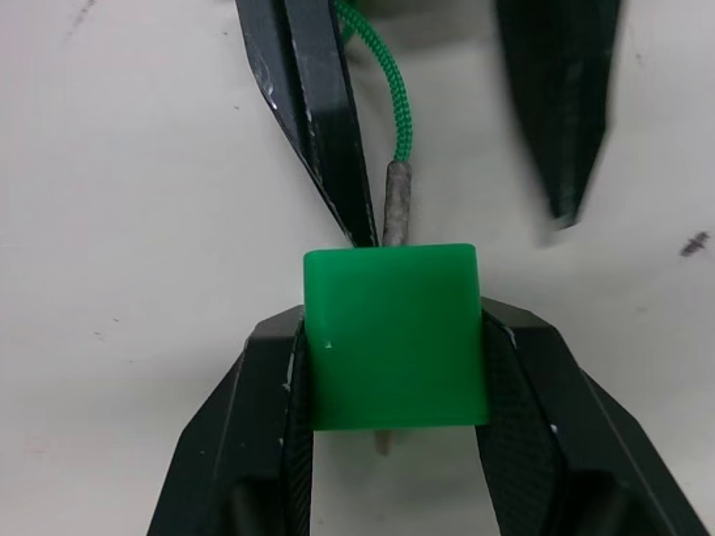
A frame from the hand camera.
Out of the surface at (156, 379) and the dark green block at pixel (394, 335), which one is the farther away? The surface at (156, 379)
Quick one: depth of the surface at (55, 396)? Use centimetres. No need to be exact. 11 cm
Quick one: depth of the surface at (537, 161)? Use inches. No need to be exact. 4 in
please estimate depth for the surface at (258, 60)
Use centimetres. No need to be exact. 9 cm
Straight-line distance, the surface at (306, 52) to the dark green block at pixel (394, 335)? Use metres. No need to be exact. 0.05 m
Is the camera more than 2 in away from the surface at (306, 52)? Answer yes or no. Yes
